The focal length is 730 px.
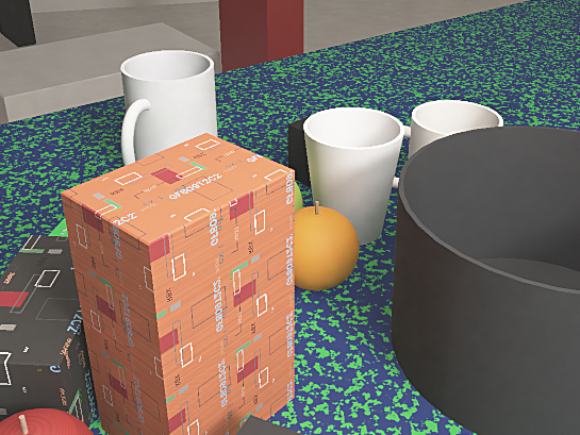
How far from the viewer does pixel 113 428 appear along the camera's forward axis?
0.421 m

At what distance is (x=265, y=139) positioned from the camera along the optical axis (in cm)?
76.4

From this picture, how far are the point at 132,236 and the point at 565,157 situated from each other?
33.9 cm

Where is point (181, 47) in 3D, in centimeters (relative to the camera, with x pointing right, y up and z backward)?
(-29.4, 46.1, -197.8)

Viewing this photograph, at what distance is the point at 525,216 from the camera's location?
0.552 m

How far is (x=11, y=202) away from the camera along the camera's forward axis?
655mm

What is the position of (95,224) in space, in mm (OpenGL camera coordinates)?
(-89, -3, -340)

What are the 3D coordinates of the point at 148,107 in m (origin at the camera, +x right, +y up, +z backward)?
(-0.117, 0.091, -0.609)

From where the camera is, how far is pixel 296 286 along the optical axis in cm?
54.9

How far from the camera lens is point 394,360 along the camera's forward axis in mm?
481

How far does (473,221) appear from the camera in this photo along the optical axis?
551 millimetres

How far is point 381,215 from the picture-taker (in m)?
0.589

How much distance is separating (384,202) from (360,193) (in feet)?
0.101

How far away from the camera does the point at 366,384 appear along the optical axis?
1.518ft
